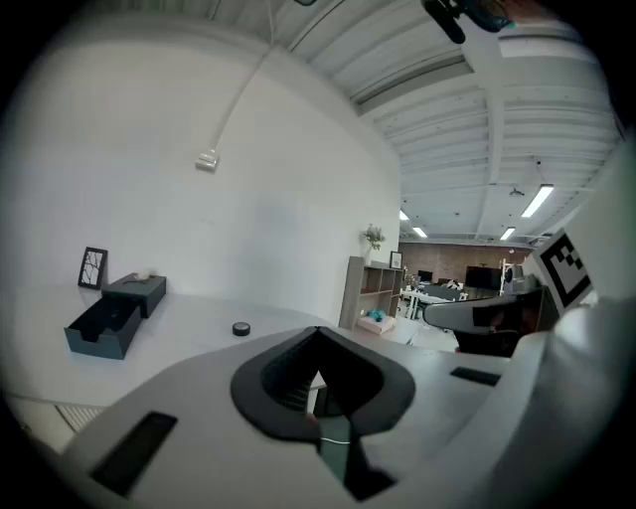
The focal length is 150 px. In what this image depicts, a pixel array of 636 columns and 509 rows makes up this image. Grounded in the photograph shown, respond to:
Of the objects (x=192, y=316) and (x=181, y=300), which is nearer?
(x=192, y=316)

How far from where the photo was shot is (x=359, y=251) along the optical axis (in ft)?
3.900

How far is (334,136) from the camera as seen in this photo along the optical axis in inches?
36.98

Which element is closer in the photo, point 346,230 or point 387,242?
point 346,230

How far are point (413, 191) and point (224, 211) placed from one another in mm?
3357

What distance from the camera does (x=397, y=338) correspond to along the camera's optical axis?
3.378 feet

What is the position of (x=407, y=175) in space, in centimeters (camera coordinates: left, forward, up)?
(-159.6, 218.5, 137.5)

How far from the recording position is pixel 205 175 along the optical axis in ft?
1.664

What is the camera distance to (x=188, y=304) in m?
0.429

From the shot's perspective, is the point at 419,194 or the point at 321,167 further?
the point at 419,194

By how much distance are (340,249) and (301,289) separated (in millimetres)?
398

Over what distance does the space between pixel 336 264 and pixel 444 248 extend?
526.2cm

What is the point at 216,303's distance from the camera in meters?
0.514

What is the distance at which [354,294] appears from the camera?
1.037 meters

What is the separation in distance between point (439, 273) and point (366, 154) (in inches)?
196.09

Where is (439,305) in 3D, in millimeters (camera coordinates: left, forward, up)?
(-144, 141, -59)

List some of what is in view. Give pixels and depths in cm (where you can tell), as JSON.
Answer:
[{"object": "box", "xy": [110, 318]}, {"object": "compact", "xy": [241, 329], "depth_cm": 34.7}]

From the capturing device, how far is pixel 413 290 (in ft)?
10.319
